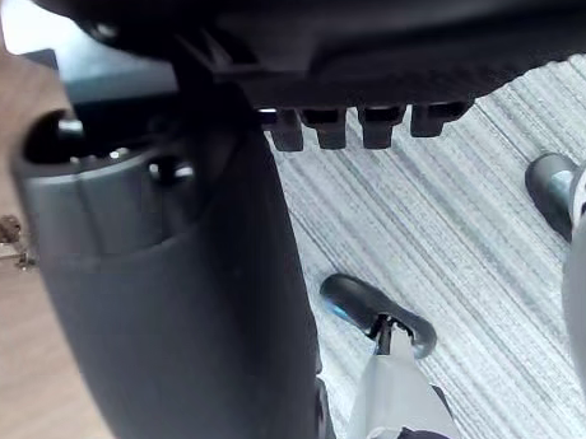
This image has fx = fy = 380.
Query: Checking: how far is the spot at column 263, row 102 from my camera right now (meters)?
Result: About 0.073 meters from the camera.
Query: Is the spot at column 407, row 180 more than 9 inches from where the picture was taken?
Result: Yes
